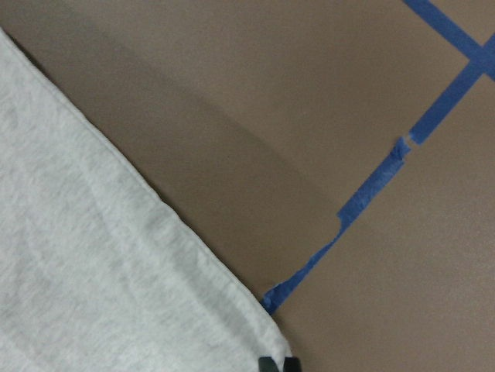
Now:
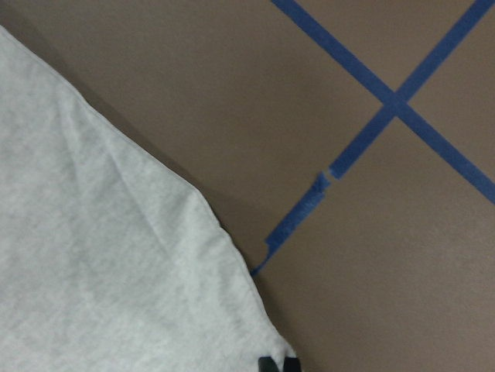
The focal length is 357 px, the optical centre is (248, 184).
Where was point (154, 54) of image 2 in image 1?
[212, 10]
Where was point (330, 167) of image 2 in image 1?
[410, 131]
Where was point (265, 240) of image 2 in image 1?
[338, 214]
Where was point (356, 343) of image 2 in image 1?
[441, 327]
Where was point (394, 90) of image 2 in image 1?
[482, 44]
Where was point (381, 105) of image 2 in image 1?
[467, 60]
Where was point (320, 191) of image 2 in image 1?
[400, 158]
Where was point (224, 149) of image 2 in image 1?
[291, 114]
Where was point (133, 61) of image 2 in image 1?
[190, 18]
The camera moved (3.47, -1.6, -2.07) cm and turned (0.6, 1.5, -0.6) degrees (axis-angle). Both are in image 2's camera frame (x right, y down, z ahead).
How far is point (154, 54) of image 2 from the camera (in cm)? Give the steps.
Same point in image 1: (212, 10)
Lens distortion: small
Corrected for the turn = (212, 10) rotated by (-0.6, -1.5, 0.6) degrees = (205, 14)
Parallax in x = 205 − 154 = 51 px
Pixels from centre = 205 − 248 = -43 px
Depth = (focal length × move right − pixels from centre × move ahead) ÷ parallax = (357 × 3.47 − (-43) × (-2.07)) ÷ 51 = (1238.79 − 89.01) ÷ 51 = 1149.78 ÷ 51 = 22.5 cm
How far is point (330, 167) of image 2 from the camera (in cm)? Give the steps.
Same point in image 1: (410, 131)
Lens distortion: small
Corrected for the turn = (410, 131) rotated by (-0.6, -1.5, 0.6) degrees = (399, 137)
Parallax in x = 399 − 330 = 69 px
Pixels from centre = 399 − 248 = 151 px
Depth = (focal length × move right − pixels from centre × move ahead) ÷ parallax = (357 × 3.47 − 151 × (-2.07)) ÷ 69 = (1238.79 − (-312.57)) ÷ 69 = 1551.36 ÷ 69 = 22.5 cm
